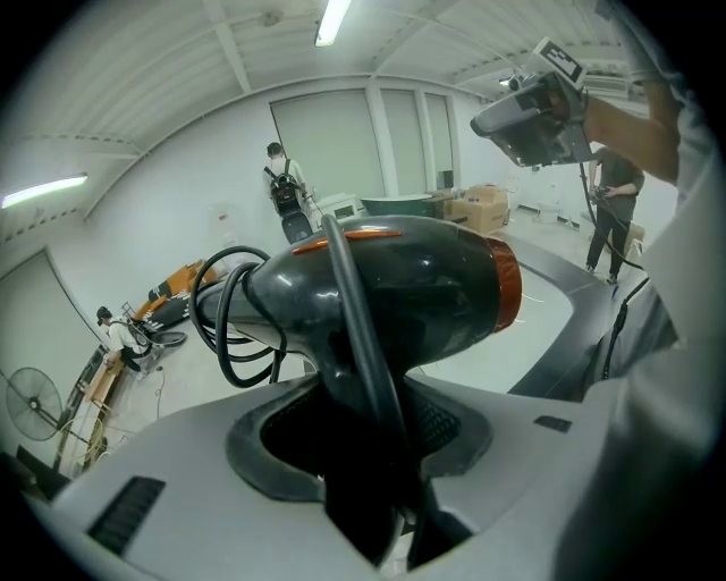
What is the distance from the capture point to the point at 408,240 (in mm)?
84

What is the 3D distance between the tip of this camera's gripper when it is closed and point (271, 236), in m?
2.983

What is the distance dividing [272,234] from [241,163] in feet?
3.947

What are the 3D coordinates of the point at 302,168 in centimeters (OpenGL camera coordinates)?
(-91.2, 194.9, -231.3)

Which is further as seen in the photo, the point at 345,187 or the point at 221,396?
the point at 345,187

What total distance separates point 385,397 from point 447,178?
4436 millimetres

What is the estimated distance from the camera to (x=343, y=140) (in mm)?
2294

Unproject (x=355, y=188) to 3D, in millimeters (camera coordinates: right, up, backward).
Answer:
(-70, 1804, -2769)

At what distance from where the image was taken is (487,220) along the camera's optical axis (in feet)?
7.098

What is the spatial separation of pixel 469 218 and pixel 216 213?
377.6 cm

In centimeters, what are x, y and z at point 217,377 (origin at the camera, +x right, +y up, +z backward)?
(-122.5, -74.9, -112.5)

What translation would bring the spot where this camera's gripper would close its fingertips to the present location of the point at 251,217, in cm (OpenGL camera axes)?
(-169.2, 119.6, -217.5)

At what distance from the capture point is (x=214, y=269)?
7.949 ft

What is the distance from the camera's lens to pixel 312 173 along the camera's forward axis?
240.3cm

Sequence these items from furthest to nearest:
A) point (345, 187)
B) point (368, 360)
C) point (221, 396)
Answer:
point (345, 187) → point (221, 396) → point (368, 360)

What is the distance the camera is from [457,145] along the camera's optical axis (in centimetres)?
270.8

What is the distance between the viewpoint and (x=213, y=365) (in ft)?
4.033

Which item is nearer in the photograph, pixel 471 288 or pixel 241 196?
pixel 471 288

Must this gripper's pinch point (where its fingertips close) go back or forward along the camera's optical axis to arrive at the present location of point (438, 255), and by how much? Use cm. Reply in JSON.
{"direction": "back", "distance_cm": 2.8}

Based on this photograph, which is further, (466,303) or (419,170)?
(419,170)

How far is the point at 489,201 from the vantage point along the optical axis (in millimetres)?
2141

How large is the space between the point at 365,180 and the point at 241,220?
7.233 feet

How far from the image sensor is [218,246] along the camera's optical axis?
226.9cm

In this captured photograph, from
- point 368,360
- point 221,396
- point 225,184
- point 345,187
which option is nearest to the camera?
point 368,360

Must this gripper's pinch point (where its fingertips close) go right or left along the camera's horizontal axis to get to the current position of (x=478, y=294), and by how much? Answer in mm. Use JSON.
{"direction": "right", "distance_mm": 55}

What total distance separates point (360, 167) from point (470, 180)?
2.567 metres

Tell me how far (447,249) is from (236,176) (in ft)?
10.157
